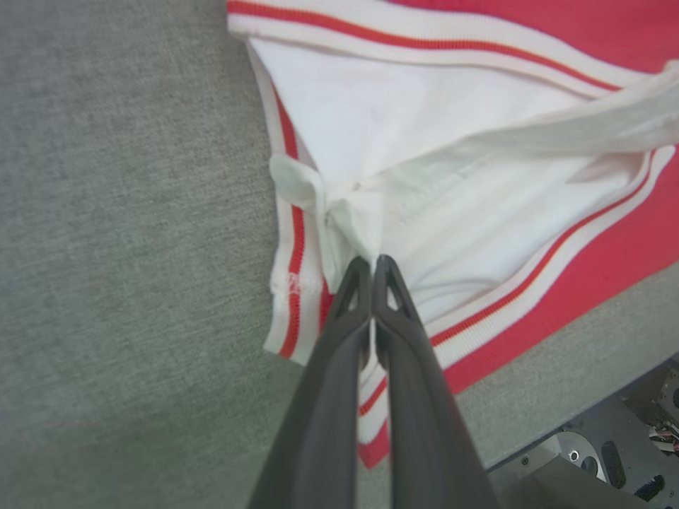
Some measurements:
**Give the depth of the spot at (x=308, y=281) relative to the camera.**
Its depth is about 10.8 cm.

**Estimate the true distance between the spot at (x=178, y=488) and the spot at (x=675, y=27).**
Approximately 26.5 cm.

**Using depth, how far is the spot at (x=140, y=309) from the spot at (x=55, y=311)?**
Somewhere around 2.2 cm.

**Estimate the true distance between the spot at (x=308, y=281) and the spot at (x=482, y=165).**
Around 6.9 cm.

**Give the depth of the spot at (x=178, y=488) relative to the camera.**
Depth: 11.1 cm.

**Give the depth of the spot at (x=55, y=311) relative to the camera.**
Roughly 10.0 cm.

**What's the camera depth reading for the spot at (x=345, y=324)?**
That's 7.9 cm.

